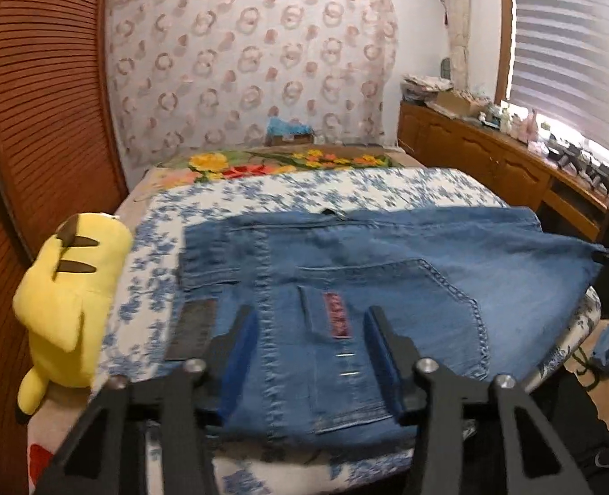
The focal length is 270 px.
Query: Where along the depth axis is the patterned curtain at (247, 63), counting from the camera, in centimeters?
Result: ~165.4 cm.
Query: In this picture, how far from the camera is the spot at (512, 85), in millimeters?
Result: ~1310 mm.
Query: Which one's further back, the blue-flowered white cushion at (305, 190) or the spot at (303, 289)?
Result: The blue-flowered white cushion at (305, 190).
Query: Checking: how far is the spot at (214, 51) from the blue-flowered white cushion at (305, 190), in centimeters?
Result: ~182.7 cm.
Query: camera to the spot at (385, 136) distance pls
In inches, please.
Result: ~88.9 in.
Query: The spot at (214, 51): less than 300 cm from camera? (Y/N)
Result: Y.
